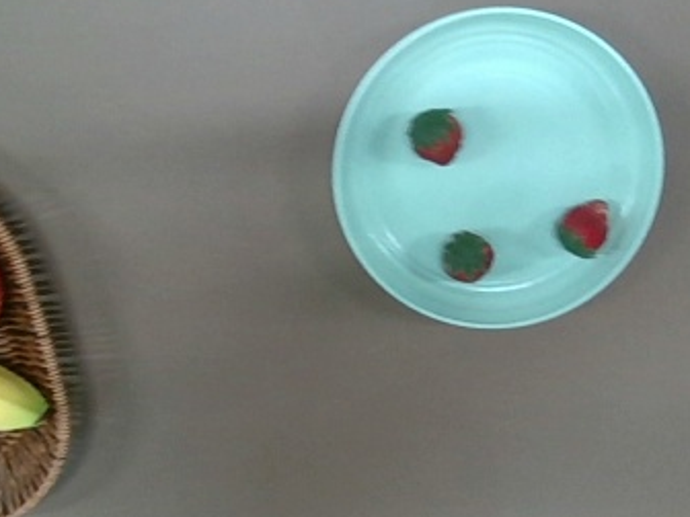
<question>Which object has the greater depth, pixel <315, 501> or pixel <31, 109>?</question>
<answer>Pixel <315, 501></answer>
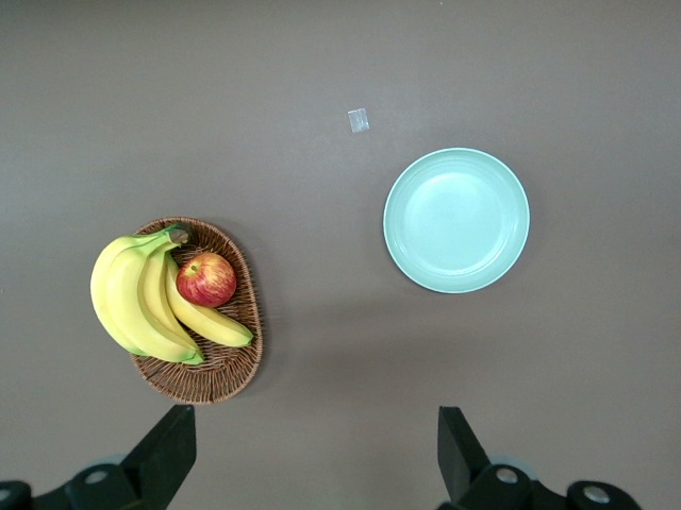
<question>Which object has the greater depth, pixel <73, 324> or pixel <168, 346>?</question>
<answer>Pixel <73, 324></answer>
